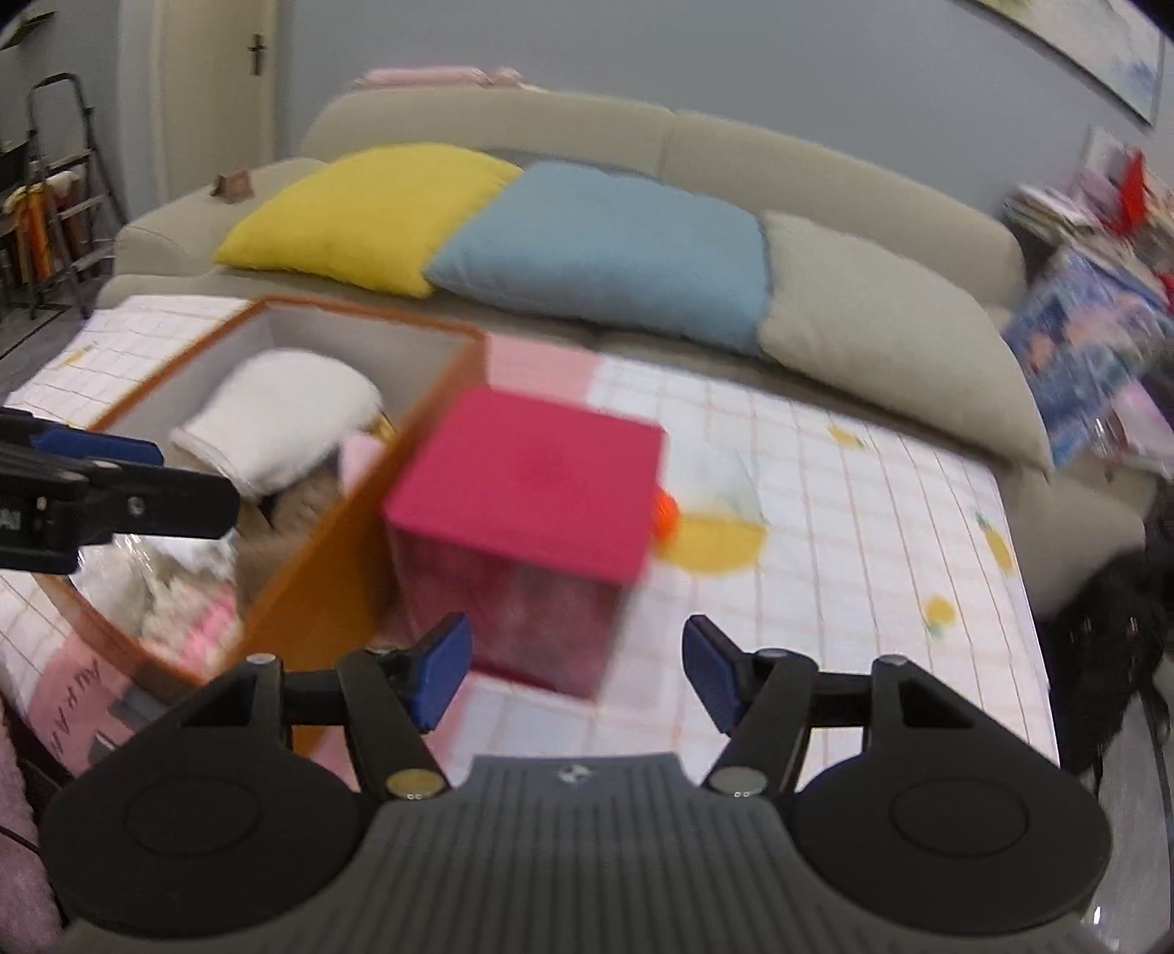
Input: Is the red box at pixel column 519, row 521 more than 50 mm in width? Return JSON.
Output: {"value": true}
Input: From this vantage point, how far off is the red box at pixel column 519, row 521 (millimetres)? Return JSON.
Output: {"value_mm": 243}
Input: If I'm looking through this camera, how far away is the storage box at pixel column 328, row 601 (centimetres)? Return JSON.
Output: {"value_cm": 24.3}
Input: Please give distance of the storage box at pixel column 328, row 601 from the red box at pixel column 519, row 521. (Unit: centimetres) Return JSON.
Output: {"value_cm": 10.2}
